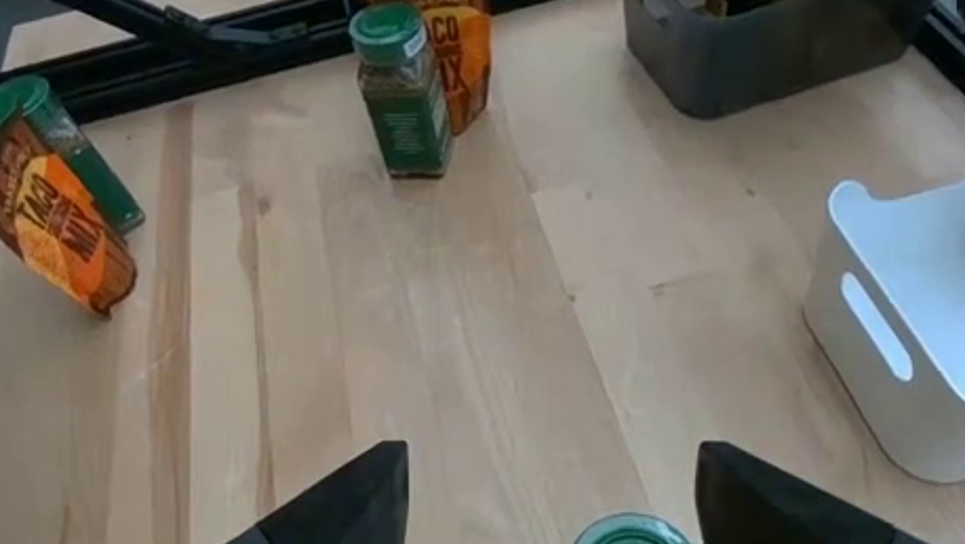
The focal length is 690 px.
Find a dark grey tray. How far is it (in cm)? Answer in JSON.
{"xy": [734, 62], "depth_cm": 43.2}
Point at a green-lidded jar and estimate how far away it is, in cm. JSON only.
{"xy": [24, 95], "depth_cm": 40.6}
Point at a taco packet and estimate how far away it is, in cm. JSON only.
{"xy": [32, 205], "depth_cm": 39.4}
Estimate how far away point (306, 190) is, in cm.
48.7
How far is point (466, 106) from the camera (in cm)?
48.5
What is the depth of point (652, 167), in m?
0.46
